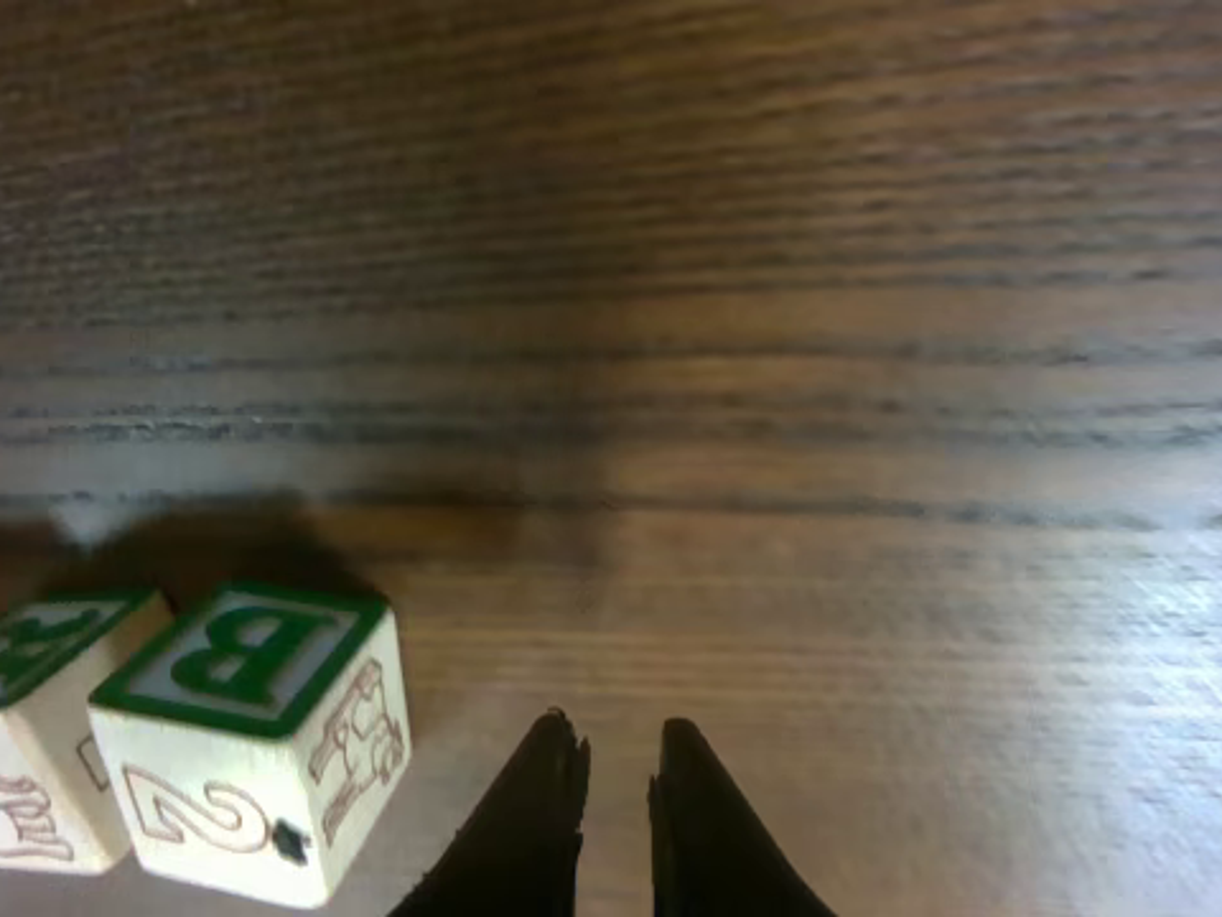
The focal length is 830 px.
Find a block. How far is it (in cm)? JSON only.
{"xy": [248, 717], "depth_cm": 10.1}
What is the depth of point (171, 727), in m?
0.100
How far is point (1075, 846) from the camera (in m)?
0.114
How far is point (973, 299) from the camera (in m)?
0.087
